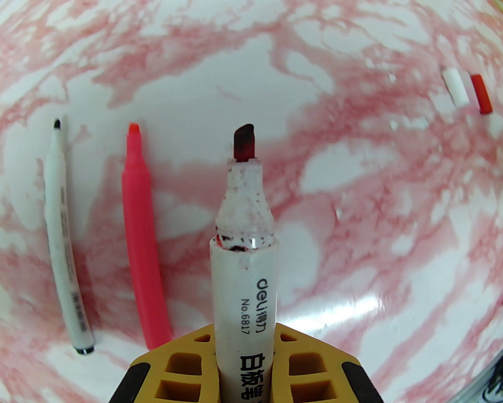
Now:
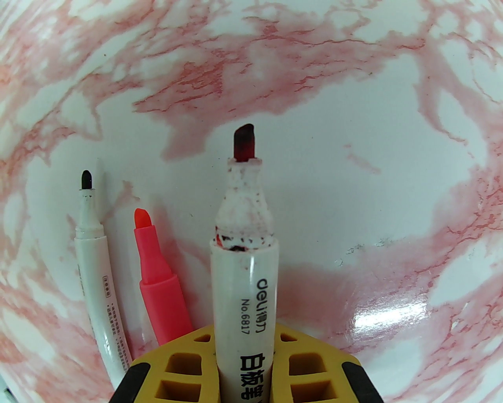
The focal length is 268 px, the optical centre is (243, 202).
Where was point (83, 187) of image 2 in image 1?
[54, 127]
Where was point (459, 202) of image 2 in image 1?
[310, 116]
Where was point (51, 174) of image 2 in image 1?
[27, 132]
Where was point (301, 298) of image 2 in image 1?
[195, 184]
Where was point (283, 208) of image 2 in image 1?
[179, 126]
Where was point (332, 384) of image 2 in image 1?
on the gripper
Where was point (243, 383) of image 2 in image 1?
on the gripper
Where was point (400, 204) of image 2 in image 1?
[258, 118]
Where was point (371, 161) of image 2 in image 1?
[234, 95]
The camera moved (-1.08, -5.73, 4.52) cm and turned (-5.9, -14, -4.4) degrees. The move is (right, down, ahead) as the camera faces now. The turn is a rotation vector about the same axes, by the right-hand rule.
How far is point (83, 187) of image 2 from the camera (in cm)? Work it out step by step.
In image 1: (54, 127)
Lens distortion: too large to triangulate
Depth by eye ≈ 9.2 cm
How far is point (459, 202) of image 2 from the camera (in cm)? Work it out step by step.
In image 1: (310, 116)
Lens distortion: too large to triangulate
Depth by eye ≈ 7.6 cm
